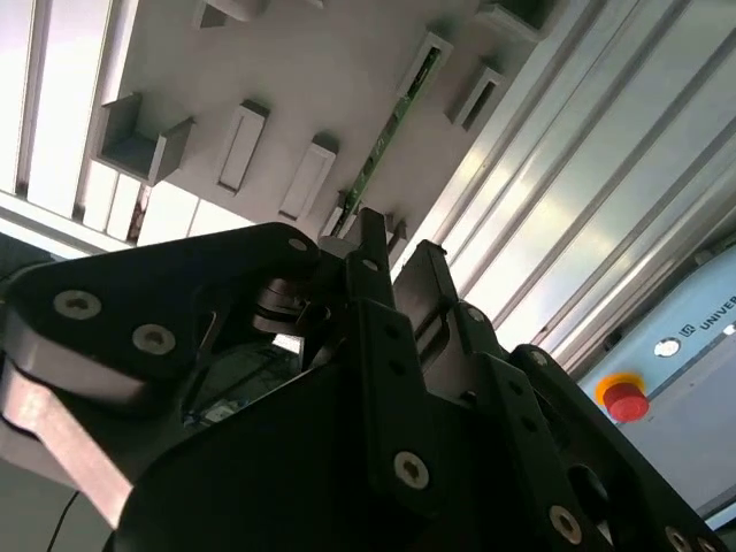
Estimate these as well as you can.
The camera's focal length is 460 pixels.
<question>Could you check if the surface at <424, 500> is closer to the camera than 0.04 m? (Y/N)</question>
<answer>N</answer>
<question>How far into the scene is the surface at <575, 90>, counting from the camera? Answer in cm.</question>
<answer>~27.1 cm</answer>
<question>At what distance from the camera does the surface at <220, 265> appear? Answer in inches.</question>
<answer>~3.7 in</answer>
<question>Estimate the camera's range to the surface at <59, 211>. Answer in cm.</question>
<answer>~32.5 cm</answer>
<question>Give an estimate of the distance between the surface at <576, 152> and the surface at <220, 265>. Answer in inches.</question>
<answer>~10.5 in</answer>
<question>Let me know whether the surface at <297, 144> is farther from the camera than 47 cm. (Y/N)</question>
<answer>N</answer>
